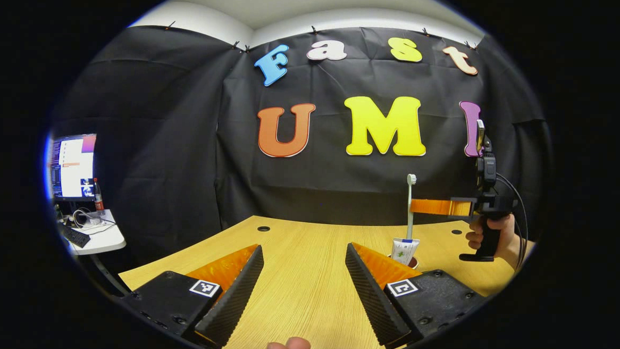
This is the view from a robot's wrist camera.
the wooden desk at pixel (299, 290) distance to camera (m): 0.30
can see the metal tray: No
